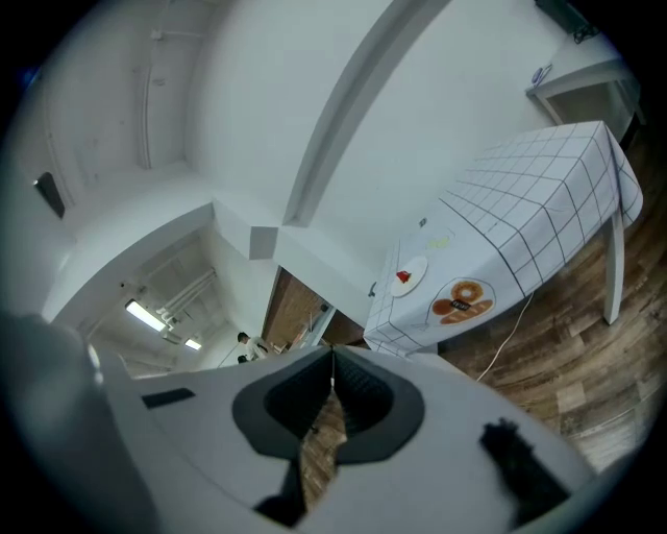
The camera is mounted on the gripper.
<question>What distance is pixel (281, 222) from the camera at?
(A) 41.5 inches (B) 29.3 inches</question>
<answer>A</answer>
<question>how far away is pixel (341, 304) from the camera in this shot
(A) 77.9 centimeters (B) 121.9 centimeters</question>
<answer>B</answer>
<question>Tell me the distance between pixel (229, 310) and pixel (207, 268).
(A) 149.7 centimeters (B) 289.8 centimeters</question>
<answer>A</answer>
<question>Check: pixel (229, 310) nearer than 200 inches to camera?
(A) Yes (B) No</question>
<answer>A</answer>
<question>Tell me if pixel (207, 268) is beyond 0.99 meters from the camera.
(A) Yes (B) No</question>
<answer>A</answer>
